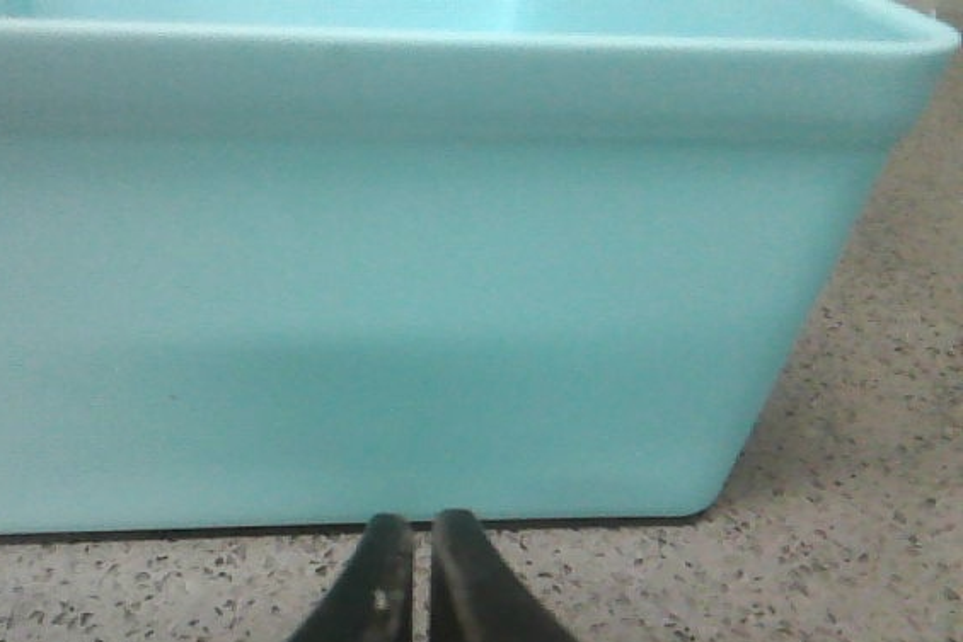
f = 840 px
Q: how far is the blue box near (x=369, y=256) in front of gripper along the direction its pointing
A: 3.5 cm.
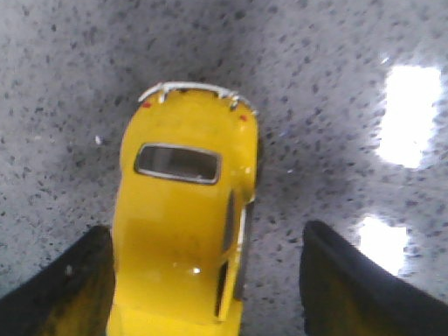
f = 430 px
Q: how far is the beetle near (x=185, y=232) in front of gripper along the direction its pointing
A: 0.6 cm.
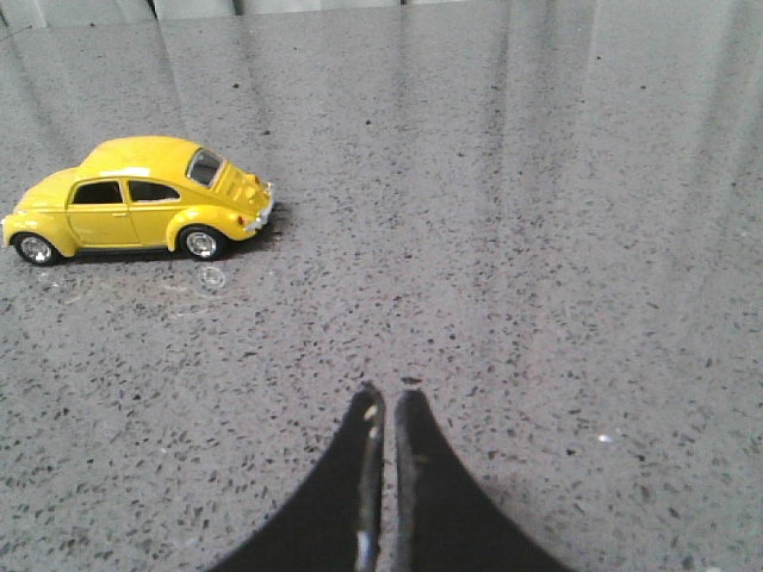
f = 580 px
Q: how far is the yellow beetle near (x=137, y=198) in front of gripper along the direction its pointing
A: 12.8 cm.
